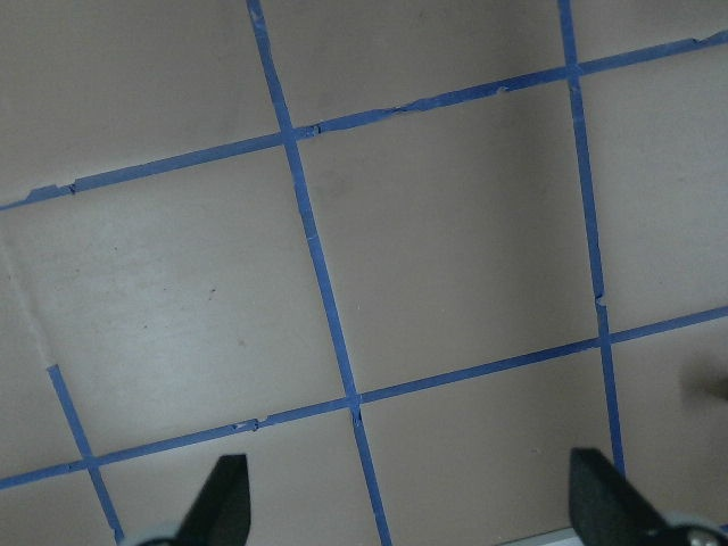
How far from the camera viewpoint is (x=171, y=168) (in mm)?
431

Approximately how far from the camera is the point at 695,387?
0.509 m

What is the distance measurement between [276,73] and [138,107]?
0.113 metres

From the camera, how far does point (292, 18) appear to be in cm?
41.1

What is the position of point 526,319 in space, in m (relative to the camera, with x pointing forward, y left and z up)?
(0.482, -0.145, -0.042)

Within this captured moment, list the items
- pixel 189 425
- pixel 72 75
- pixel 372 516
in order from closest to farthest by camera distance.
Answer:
pixel 72 75, pixel 189 425, pixel 372 516

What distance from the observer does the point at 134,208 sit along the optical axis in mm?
437

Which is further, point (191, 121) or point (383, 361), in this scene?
point (383, 361)

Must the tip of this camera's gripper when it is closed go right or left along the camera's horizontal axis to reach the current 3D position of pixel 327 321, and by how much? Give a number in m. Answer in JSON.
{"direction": "left", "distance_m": 0.047}

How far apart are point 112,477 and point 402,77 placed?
442 mm

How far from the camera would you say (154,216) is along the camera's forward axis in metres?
0.439

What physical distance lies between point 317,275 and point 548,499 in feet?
1.067

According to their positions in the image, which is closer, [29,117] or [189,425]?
[29,117]

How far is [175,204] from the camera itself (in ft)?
1.437

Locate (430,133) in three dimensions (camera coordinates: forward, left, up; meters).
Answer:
(0.438, -0.053, 0.115)

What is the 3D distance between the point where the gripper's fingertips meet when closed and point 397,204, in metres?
0.312

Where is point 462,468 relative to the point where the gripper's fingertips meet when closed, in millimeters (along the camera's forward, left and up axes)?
(353, -81, -132)

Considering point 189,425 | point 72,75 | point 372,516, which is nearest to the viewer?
point 72,75

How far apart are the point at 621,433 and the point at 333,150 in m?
0.386

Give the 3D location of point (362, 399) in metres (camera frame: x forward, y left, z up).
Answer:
(0.489, 0.004, -0.117)

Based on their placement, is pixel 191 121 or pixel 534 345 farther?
pixel 534 345

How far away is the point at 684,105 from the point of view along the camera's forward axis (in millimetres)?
445

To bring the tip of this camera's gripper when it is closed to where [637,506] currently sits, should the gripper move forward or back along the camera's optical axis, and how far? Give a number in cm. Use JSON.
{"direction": "back", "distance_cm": 4.6}

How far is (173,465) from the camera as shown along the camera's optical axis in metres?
0.492

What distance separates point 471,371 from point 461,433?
0.211ft

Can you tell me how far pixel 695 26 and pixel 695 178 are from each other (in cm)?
12.4

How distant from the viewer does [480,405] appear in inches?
19.64
